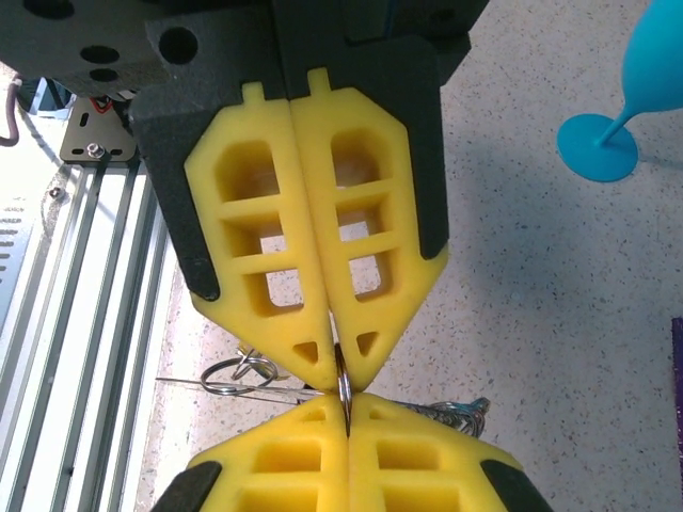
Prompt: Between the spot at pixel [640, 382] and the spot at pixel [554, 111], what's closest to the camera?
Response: spot at pixel [640, 382]

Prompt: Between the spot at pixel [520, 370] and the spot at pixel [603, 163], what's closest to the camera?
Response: spot at pixel [520, 370]

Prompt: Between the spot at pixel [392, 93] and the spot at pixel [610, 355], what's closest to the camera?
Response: spot at pixel [392, 93]

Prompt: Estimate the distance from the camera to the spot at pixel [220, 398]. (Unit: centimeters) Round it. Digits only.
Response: 31

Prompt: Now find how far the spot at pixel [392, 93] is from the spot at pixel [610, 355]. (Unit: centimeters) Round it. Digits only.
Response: 34

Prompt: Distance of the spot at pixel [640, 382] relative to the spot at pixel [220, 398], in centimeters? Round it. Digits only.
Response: 32

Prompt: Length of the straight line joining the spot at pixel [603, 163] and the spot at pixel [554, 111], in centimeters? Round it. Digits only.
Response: 7

